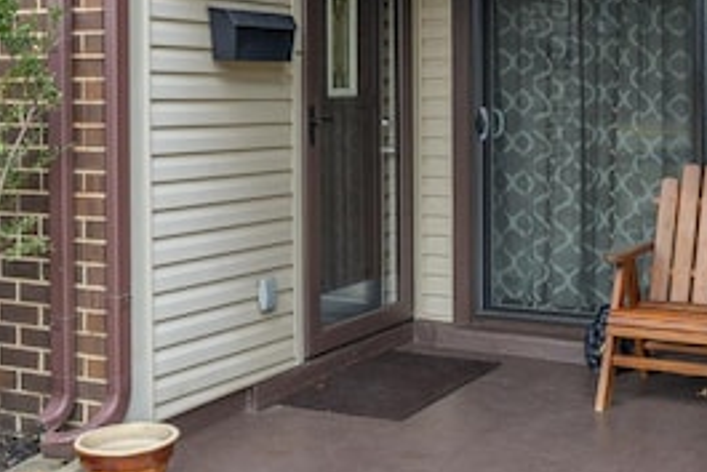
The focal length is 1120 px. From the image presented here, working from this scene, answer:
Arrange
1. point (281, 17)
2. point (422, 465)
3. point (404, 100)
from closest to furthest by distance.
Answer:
point (422, 465) → point (281, 17) → point (404, 100)

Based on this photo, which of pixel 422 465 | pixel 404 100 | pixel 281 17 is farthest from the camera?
pixel 404 100

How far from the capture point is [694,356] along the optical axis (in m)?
4.59

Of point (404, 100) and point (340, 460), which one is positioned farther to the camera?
point (404, 100)

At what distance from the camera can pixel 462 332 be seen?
5.20 m

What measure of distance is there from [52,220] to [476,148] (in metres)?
2.09

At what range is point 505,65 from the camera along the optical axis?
515cm

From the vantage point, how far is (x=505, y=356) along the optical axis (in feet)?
16.6

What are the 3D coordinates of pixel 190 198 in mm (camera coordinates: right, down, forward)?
(-562, -138, 4046)

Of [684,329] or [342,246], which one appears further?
[342,246]

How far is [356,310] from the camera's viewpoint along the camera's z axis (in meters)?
5.07

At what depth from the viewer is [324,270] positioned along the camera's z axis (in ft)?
16.0

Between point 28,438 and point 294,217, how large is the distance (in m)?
1.27

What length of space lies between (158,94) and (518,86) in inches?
75.5

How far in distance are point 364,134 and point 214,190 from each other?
3.59 feet

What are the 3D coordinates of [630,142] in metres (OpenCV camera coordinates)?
(1.24, -0.41, 4.89)

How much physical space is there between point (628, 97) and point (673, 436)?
167cm

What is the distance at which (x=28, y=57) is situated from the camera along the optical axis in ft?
11.9

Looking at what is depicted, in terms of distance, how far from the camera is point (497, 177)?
5237 millimetres

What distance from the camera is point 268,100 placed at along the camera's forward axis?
173 inches

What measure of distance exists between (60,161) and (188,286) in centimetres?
63

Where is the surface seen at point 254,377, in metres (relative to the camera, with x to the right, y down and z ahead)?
(-0.36, 0.53, 4.38)

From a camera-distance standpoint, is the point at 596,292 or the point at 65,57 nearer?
the point at 65,57
